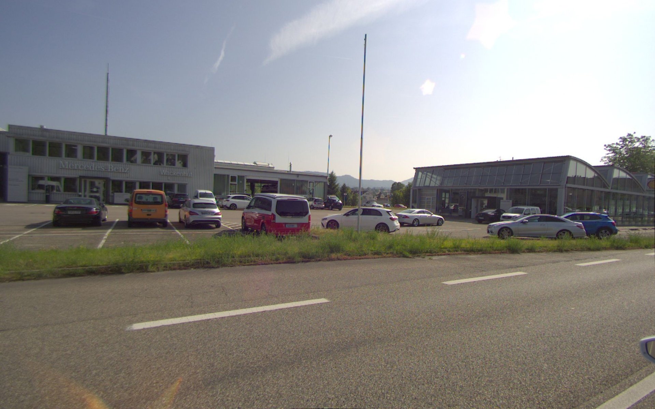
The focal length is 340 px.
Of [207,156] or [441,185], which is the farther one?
[441,185]

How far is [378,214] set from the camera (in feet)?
58.4

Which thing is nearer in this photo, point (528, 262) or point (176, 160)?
point (528, 262)

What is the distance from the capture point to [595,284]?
23.7ft

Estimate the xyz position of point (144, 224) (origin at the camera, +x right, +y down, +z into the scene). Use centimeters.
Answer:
(-952, 85, 1722)

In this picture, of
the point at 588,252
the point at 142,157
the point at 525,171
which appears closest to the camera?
the point at 588,252

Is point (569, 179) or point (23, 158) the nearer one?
point (23, 158)

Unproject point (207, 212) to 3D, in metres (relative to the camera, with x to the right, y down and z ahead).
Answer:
(-6.24, 0.25, 17.14)

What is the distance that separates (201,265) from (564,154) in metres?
37.0

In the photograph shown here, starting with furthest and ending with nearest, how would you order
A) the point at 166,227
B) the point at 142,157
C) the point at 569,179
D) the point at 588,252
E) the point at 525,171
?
the point at 142,157, the point at 525,171, the point at 569,179, the point at 166,227, the point at 588,252

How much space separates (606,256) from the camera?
11.9 meters

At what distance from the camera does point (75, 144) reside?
3206cm

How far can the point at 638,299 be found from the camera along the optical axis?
601cm

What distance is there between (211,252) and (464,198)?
3796cm

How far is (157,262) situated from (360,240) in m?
6.14

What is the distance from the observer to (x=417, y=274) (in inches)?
317

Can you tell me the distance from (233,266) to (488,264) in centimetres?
709

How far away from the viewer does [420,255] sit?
11.2 m

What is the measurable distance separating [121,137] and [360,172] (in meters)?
30.7

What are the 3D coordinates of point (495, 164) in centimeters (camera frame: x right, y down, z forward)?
(1948, -476, 3948)

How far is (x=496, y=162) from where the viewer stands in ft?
129

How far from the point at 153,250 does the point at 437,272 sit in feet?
24.2

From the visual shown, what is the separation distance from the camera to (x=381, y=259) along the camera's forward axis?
1019cm
